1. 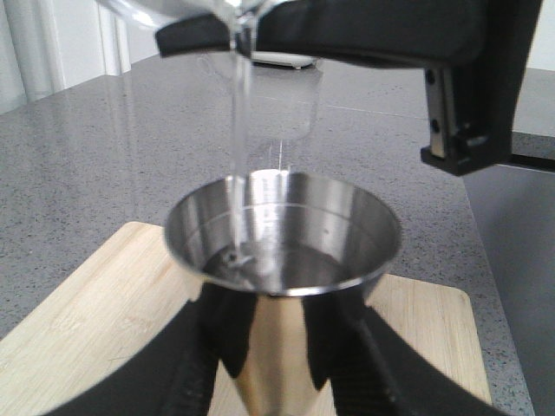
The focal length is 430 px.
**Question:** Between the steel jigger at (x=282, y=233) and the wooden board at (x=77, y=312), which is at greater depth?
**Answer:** the wooden board

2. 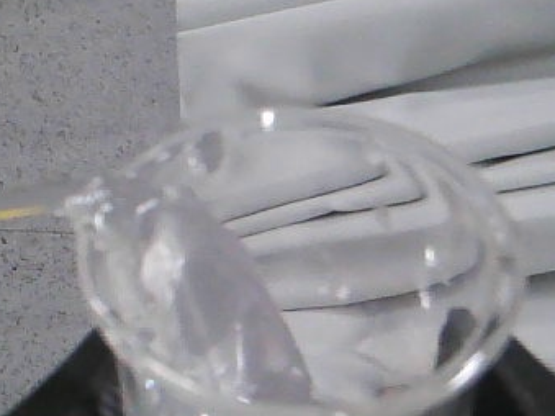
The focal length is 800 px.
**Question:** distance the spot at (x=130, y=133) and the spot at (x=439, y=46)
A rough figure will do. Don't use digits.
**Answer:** twenty-three centimetres

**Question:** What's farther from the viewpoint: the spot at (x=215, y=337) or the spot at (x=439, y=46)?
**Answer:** the spot at (x=439, y=46)

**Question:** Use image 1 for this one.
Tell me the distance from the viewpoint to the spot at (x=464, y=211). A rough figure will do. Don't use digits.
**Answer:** forty-seven centimetres

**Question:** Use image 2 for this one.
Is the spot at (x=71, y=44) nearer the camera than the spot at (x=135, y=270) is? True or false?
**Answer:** false

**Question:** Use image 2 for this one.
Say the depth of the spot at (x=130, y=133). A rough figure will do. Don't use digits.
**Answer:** fifty-five centimetres

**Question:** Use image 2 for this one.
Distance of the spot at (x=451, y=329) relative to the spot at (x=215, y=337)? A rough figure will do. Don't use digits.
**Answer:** four centimetres

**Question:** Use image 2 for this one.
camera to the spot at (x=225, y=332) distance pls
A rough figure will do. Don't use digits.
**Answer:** eleven centimetres

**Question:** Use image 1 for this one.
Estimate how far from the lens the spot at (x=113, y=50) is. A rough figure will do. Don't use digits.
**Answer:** eighty-two centimetres

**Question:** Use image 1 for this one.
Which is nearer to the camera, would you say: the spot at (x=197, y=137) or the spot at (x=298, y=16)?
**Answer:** the spot at (x=298, y=16)

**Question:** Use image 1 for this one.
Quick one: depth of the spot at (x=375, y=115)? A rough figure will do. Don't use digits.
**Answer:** seventy-three centimetres

